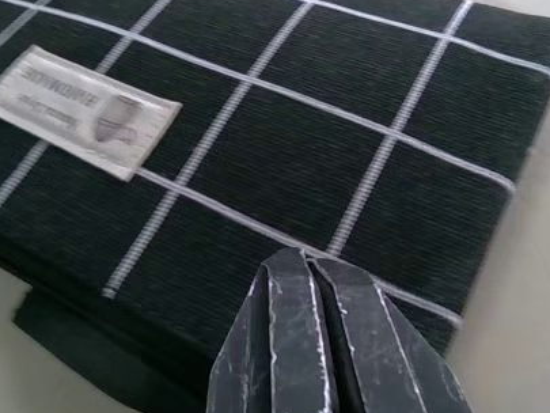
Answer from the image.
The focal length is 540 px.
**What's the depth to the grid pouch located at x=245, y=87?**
15.5 centimetres

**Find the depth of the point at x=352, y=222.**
13.1 centimetres

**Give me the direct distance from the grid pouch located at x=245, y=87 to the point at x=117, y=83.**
3.9 centimetres

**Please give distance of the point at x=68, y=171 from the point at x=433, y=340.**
10.3 centimetres

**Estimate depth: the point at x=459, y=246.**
12.9 centimetres

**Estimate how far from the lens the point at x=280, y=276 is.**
8.2 centimetres

